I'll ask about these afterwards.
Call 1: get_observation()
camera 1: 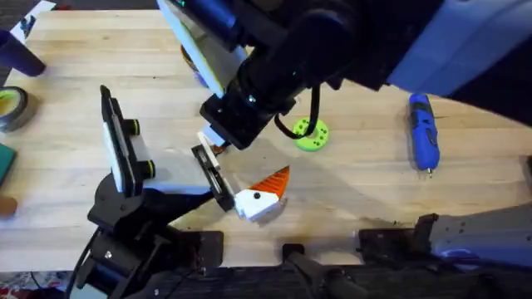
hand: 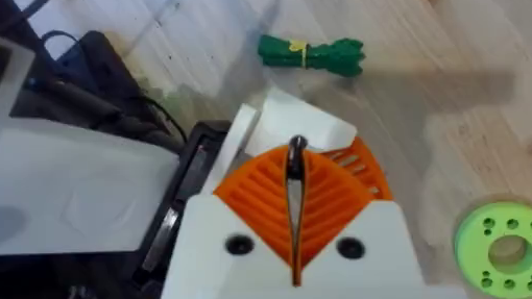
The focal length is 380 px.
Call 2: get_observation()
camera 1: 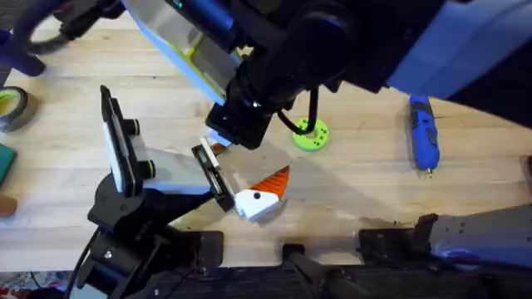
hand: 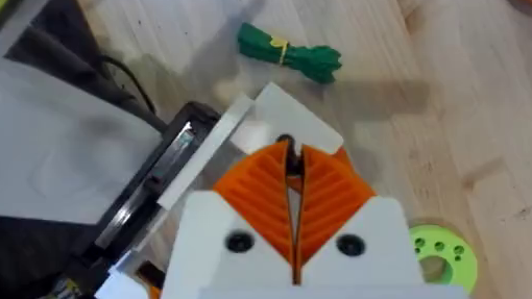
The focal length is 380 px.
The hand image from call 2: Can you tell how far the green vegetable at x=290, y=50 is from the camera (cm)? 35.7 centimeters
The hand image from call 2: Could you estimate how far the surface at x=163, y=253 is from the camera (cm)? 42.0 centimeters
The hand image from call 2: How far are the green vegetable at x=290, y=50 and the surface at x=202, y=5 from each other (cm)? 9.9 centimeters
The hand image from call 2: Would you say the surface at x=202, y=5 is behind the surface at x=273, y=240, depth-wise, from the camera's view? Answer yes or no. yes
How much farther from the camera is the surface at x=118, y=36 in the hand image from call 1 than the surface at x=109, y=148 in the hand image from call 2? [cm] 24.8 centimeters
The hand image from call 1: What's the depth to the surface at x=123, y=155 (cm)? 18.3 centimeters
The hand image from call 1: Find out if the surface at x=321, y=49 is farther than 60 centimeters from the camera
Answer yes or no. no
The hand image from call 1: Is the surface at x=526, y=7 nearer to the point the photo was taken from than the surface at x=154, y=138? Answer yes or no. no
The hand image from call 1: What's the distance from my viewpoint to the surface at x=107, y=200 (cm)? 18.3 centimeters
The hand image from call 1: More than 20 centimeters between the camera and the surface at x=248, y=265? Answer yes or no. no
